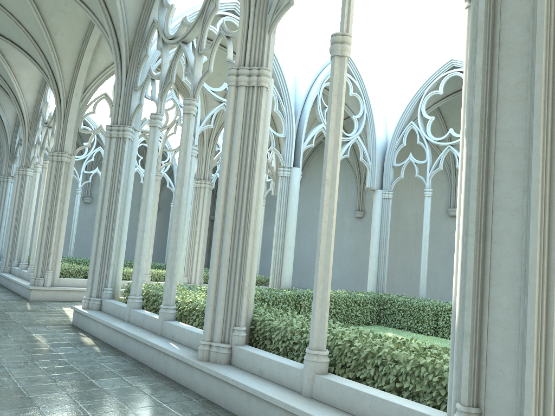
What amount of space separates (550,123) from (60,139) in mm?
13097

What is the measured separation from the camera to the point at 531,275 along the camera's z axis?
117 inches

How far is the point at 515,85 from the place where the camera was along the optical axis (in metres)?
3.29

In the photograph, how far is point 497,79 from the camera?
3391 millimetres

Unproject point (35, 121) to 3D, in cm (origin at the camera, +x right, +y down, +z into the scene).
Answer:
(-857, -306, 1702)

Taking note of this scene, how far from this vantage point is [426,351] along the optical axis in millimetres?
4567

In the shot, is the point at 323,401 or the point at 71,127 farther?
the point at 71,127

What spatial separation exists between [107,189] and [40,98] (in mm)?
9331

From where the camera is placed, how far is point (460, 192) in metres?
3.73

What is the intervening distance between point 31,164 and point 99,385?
13.6 meters

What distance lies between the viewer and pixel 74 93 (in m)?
13.4

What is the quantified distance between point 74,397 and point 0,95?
1760cm

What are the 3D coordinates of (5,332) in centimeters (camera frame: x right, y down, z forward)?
(-467, 214, 826)

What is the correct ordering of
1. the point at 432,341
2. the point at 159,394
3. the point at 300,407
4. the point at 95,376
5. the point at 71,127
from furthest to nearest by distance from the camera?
1. the point at 71,127
2. the point at 432,341
3. the point at 95,376
4. the point at 159,394
5. the point at 300,407

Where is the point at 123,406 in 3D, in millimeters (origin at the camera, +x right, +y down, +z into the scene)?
(-1600, 2061, 4988)

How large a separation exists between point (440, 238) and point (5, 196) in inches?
685

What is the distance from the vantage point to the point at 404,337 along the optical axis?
37.5 ft

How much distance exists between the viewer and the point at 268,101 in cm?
643

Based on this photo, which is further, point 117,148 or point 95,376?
point 117,148

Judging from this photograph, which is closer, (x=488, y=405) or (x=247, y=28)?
(x=488, y=405)

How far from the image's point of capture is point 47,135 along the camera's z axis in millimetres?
15674

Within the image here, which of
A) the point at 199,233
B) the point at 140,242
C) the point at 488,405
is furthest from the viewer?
the point at 199,233

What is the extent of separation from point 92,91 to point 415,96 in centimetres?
965
